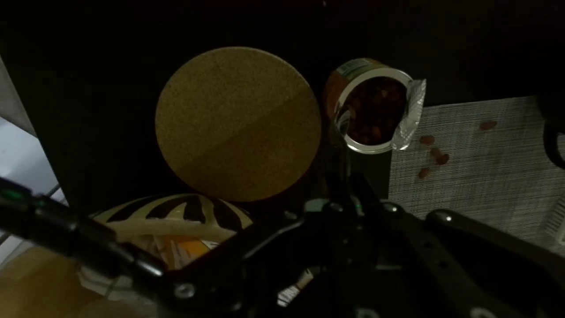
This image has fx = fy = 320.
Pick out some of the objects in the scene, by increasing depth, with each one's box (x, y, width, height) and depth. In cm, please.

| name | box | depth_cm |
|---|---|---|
| open nut can | [323, 58, 103, 96] | 31.9 |
| round cork trivet | [155, 47, 166, 154] | 35.4 |
| peanut | [479, 121, 18, 10] | 39.2 |
| peanut | [420, 135, 15, 10] | 39.2 |
| gray woven placemat | [389, 97, 176, 158] | 42.5 |

